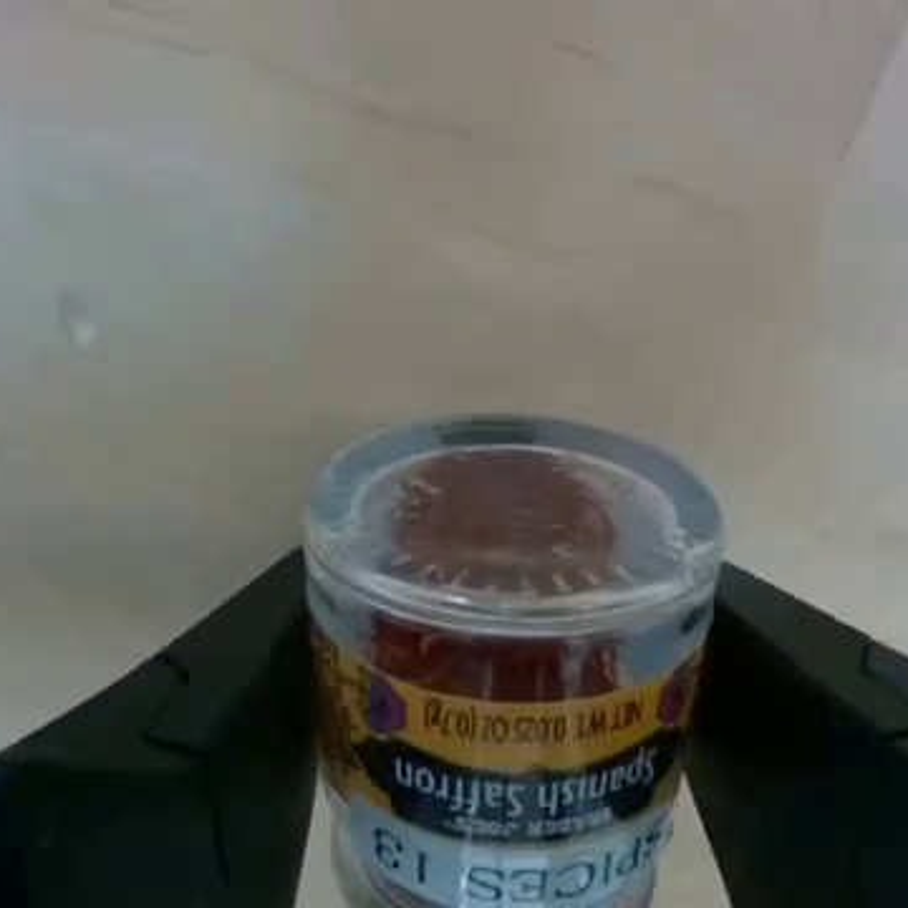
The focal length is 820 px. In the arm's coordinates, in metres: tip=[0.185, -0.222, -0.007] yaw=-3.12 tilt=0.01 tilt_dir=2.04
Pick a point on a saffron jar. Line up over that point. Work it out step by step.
Saffron jar: at (513, 657)
Where the gripper would land: (504, 587)
Offset right in the picture: about -0.004 m
Offset up in the picture: about 0.016 m, ignoring height (the point only appears below the landing spot because of the viewpoint)
Picture right, in the arm's axes = (cos(yaw), sin(yaw)) = (cos(-3.12), sin(-3.12)) = (-1.000, -0.022)
Picture up, in the arm's axes = (-sin(yaw), cos(yaw)) = (0.022, -1.000)
Move = offset right * picture right + offset up * picture up = -0.004 * (-1.000, -0.022) + 0.016 * (0.022, -1.000) = (0.004, -0.016) m
Target = tip + move = (0.185, -0.222) + (0.004, -0.016) = (0.189, -0.238) m
Length of the move = sqrt(0.004^2 + (-0.016)^2) = 0.016 m
Lined up to begin with (within 0.02 m)? 0.016 < 0.02, so yes
